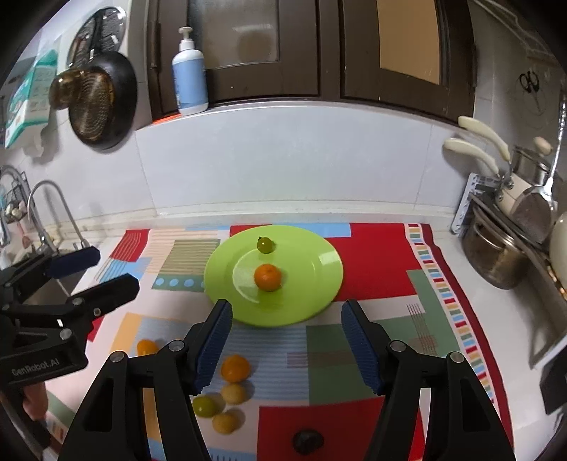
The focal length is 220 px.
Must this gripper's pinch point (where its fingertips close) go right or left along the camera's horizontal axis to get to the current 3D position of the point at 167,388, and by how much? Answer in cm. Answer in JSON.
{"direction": "left", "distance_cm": 3.9}

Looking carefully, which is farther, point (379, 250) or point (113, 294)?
point (379, 250)

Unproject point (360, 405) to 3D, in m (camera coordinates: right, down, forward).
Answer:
(0.082, 0.179, 0.183)

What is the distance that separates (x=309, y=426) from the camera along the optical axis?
6.63 inches

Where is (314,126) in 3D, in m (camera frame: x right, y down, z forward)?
(0.046, -0.198, 0.328)

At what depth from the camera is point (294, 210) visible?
42.0 centimetres

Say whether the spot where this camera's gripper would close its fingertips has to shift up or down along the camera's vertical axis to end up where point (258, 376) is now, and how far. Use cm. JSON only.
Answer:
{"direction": "down", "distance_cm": 11.7}

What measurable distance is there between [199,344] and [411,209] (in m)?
0.471

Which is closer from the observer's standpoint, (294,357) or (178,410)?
(178,410)

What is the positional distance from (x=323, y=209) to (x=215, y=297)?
25.8 centimetres

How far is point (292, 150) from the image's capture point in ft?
1.173

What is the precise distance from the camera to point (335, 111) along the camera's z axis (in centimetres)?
31.0

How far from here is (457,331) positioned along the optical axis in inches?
9.28

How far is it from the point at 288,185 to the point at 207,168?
0.521 feet

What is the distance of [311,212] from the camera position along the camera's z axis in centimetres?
41.8

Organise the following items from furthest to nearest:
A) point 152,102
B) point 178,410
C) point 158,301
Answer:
point 152,102
point 158,301
point 178,410

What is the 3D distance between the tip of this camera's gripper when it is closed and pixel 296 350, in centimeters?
15.0

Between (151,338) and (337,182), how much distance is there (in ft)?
1.344

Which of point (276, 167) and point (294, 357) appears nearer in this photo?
point (294, 357)

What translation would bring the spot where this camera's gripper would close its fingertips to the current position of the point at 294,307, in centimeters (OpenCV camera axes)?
(0.9, 4.8, 15.5)

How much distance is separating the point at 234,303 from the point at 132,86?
425mm

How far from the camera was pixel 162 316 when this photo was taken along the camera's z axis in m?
0.278

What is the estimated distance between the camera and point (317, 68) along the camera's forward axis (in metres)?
0.313

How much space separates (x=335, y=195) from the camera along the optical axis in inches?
16.18

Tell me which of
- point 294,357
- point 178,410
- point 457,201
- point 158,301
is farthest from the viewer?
point 457,201

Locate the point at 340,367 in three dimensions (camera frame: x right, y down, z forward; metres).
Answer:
(0.063, 0.147, 0.223)

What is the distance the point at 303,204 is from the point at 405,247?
0.221m
